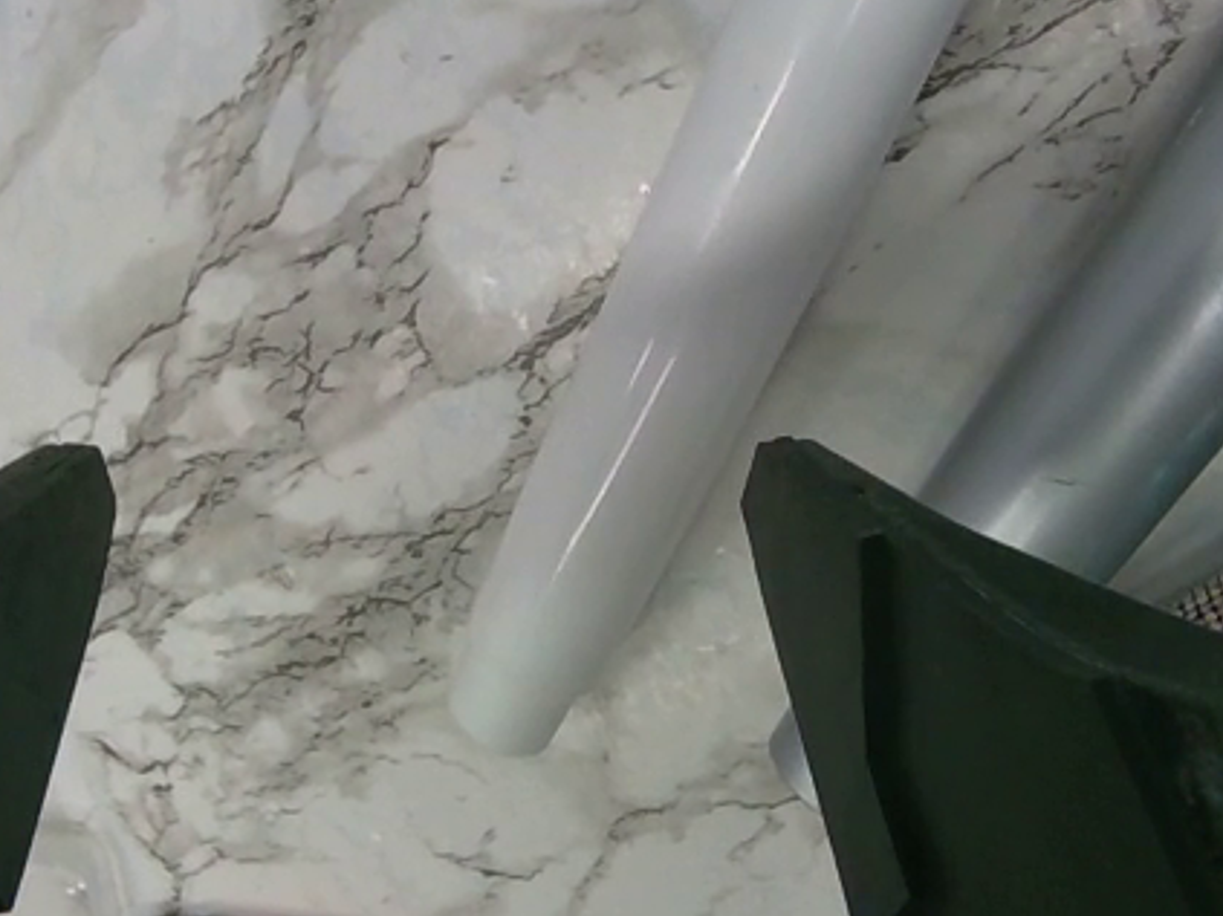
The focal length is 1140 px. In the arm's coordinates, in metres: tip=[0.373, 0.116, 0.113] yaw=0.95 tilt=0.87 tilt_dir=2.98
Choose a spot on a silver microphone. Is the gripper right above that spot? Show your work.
Silver microphone: at (1218, 255)
Going straight down, the gripper lands at: (606, 391)
Error right in the picture: about 0.093 m
Error up in the picture: about 0.026 m
Picture right, in the arm's axes = (cos(yaw), sin(yaw)) = (cos(0.95), sin(0.95)) = (0.582, 0.813)
Picture up, in the arm's axes = (-sin(yaw), cos(yaw)) = (-0.813, 0.582)
Move = error right * picture right + error up * picture up = 0.093 * (0.582, 0.813) + 0.026 * (-0.813, 0.582) = (0.033, 0.091) m
Goal = tip + move = (0.373, 0.116) + (0.033, 0.091) = (0.406, 0.207) m
Distance to move = sqrt(0.033^2 + 0.091^2) = 0.097 m
Lined up (within 0.02 m)? 0.097 >= 0.02, so no
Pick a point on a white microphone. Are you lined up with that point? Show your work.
White microphone: at (813, 114)
Going straight down, the gripper lands at: (606, 391)
Error right in the picture: about 0.037 m
Error up in the picture: about 0.048 m
Picture right, in the arm's axes = (cos(yaw), sin(yaw)) = (cos(0.95), sin(0.95)) = (0.582, 0.813)
Picture up, in the arm's axes = (-sin(yaw), cos(yaw)) = (-0.813, 0.582)
Move = error right * picture right + error up * picture up = 0.037 * (0.582, 0.813) + 0.048 * (-0.813, 0.582) = (-0.017, 0.058) m
Goal = tip + move = (0.373, 0.116) + (-0.017, 0.058) = (0.356, 0.174) m
Distance to move = sqrt((-0.017)^2 + 0.058^2) = 0.060 m
Lined up (within 0.02 m)? 0.060 >= 0.02, so no
